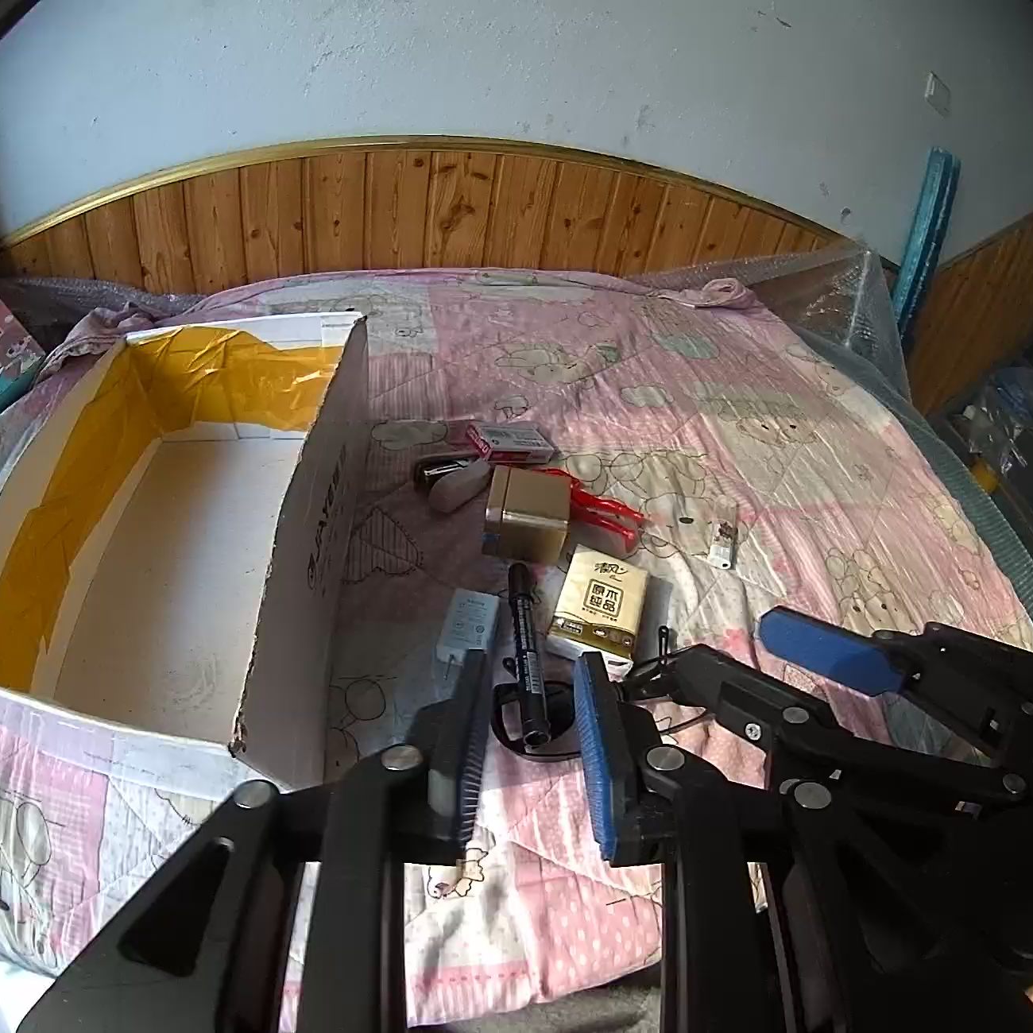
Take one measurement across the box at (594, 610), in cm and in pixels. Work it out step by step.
Real span ~ 5.2 cm
Endpoints: (558, 598), (638, 626)
Apparent span = sqrt((638 - 558)**2 + (626 - 598)**2) = 85 px
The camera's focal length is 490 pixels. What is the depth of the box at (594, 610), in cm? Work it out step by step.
Distance from the camera = focal length * real span / apparent span = 490 * 5.2 / 85 = 30.0 cm
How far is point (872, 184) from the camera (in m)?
0.618
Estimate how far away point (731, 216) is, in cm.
67.4
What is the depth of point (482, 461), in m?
0.377
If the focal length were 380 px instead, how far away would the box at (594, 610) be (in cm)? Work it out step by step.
Distance from the camera = focal length * real span / apparent span = 380 * 5.2 / 85 = 23.2 cm
